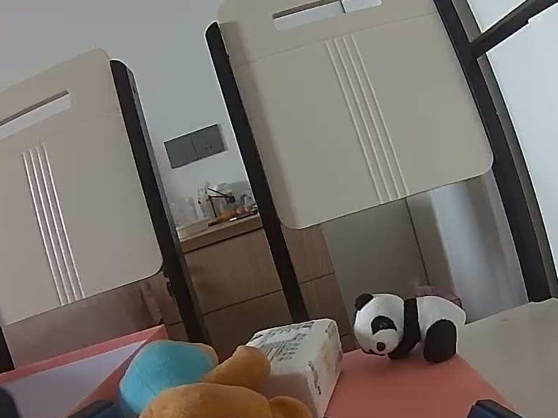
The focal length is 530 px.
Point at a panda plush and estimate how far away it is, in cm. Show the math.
Position in the image: (393, 324)
Edges: (354, 322), (458, 331)
Span in the image = √((458 - 354)² + (331 - 322)²) = 104 px
True span ≈ 9.9 cm
Distance = focal length × true span / span in the image = 530 × 9.9 / 104 = 50.5 cm
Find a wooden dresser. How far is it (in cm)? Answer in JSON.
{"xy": [230, 263], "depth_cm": 115.3}
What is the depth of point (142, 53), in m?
1.484
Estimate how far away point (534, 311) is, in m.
0.617
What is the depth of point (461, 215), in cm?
106.5
